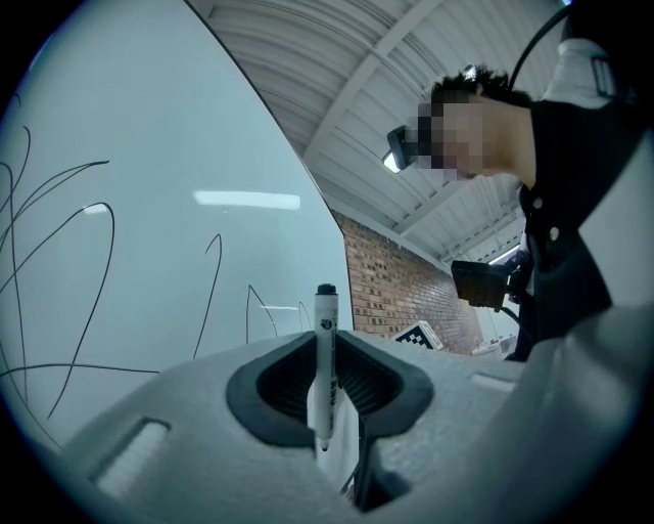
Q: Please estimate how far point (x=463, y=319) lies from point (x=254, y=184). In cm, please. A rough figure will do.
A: 375 centimetres.
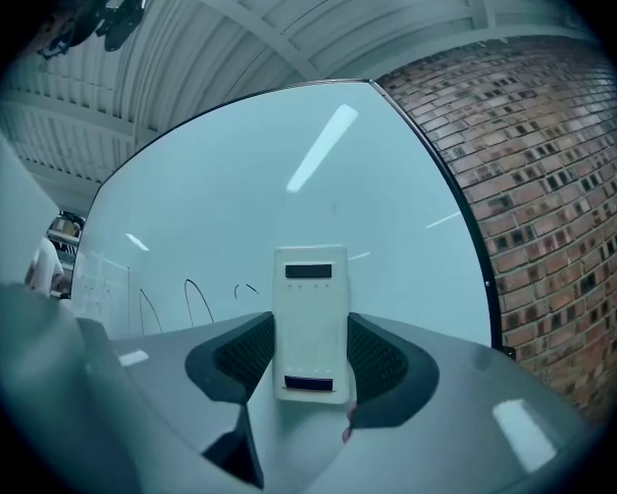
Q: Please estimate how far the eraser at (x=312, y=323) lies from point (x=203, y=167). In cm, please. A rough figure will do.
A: 27 centimetres.
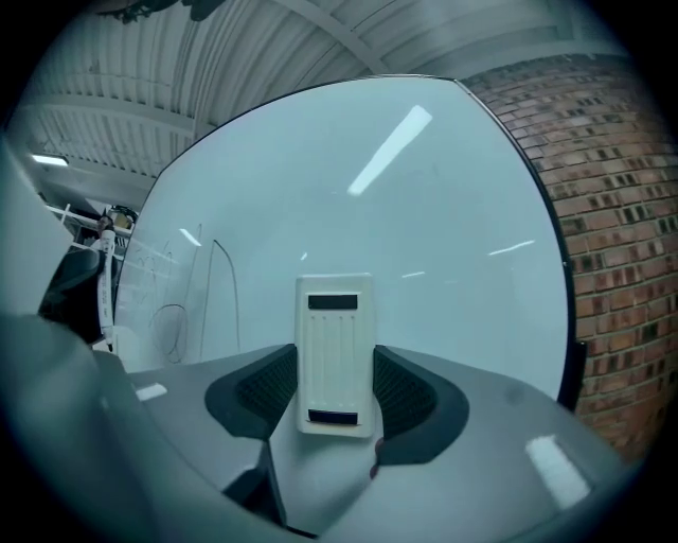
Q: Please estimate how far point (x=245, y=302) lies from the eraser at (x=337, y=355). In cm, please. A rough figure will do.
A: 11 centimetres.
